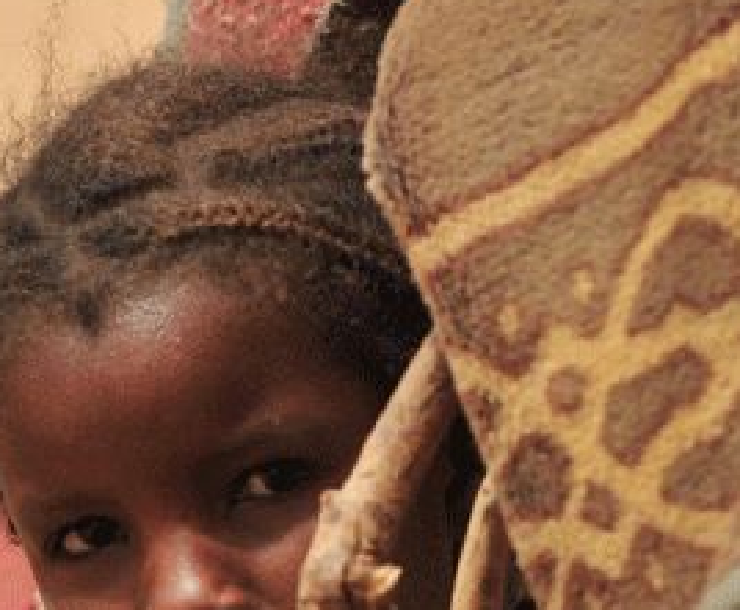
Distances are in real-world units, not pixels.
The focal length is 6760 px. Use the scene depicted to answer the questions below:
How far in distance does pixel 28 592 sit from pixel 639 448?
1844 millimetres

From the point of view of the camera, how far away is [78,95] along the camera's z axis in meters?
4.27

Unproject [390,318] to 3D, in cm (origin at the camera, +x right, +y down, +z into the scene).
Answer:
(1, 1, 392)

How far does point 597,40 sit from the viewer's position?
341cm

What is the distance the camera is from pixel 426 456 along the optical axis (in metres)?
3.49

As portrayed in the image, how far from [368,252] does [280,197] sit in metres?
0.07

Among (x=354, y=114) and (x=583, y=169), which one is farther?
(x=354, y=114)

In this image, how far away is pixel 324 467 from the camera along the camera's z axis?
383 cm

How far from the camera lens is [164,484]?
3.76 m

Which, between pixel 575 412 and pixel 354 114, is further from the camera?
pixel 354 114

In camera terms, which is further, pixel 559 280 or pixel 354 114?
pixel 354 114

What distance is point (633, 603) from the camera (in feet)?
10.9

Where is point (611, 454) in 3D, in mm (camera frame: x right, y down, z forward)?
(119, 73, 3333)

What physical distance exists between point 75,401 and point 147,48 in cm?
99

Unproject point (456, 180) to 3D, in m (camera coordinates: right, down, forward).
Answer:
(0.04, -0.06, 3.46)

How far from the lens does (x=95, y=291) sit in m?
3.84

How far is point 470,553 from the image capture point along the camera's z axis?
3.53 metres

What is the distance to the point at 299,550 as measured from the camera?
3.70 meters

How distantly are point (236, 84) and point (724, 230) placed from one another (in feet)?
2.64

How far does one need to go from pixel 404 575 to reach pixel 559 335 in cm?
50

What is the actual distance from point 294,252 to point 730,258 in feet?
1.99
